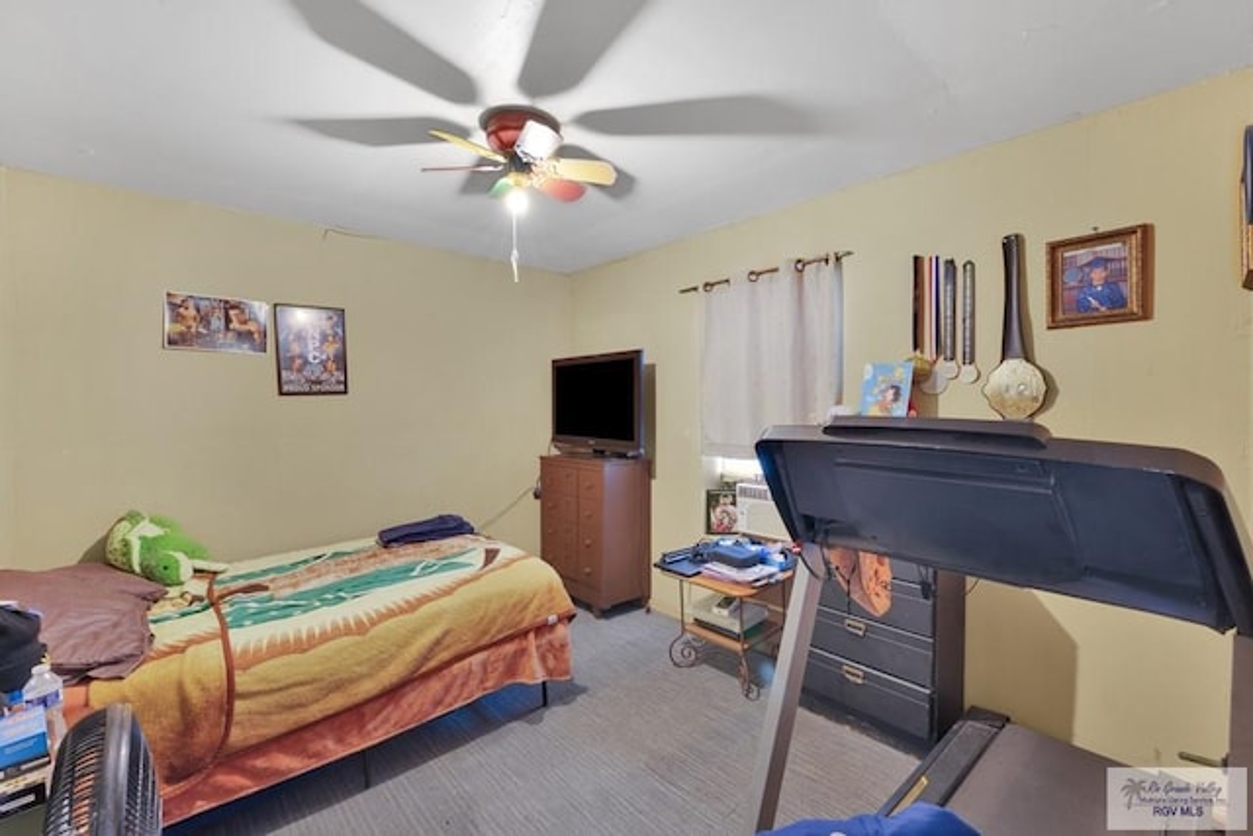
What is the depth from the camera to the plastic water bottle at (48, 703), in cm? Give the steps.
Opposite edges: (46, 664), (51, 756)
Actual size parallel to the image plane ≈ 19.9 cm
Apparent size = √((51 - 46)² + (756 - 664)²) = 92 px
Focal length ≈ 540 px
Depth = focal length × actual size / apparent size = 540 × 19.9 / 92 = 116.8 cm
